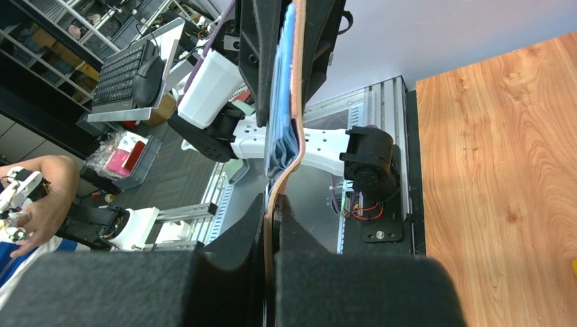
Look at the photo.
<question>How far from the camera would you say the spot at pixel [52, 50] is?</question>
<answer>147.3 in</answer>
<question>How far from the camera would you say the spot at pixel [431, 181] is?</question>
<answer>19.8 in</answer>
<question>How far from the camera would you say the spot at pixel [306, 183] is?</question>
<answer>26.3 in</answer>
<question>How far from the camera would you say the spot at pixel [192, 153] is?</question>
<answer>116.4 in</answer>
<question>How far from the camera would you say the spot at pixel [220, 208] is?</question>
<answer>31.4 in</answer>
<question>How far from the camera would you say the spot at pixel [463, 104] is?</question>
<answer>21.7 in</answer>
